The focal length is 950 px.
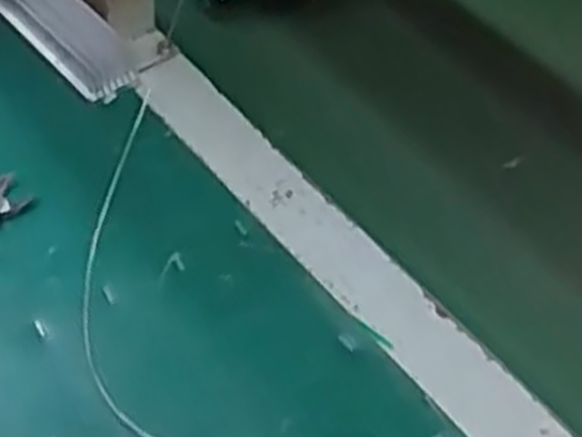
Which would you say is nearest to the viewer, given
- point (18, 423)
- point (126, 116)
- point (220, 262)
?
point (18, 423)

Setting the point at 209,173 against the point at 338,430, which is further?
the point at 209,173

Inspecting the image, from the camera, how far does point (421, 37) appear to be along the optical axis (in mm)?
727

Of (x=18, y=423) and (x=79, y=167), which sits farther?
(x=79, y=167)

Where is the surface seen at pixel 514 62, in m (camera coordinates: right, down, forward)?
(0.164, -0.115, 0.708)

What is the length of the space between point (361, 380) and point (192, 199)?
15.9cm

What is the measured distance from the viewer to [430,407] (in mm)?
524

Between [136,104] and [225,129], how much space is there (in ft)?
0.206

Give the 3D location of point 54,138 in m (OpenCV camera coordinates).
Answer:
(-0.154, -0.052, 0.608)

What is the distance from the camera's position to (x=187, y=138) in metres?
0.631

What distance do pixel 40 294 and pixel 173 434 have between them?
0.119 metres

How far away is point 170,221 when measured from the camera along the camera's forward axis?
1.915 ft

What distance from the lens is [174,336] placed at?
0.539 meters

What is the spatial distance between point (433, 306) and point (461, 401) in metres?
0.061

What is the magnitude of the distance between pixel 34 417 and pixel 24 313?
6.5cm

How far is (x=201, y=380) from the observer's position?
0.521 meters

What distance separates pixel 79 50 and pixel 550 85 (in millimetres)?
338

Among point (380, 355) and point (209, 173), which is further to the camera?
point (209, 173)

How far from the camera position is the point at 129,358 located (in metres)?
0.527

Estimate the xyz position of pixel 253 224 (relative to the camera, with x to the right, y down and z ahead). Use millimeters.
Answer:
(-24, 4, 593)

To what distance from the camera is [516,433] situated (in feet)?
1.724

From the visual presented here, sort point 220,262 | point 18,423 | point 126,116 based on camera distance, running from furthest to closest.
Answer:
point 126,116
point 220,262
point 18,423

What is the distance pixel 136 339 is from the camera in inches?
21.11
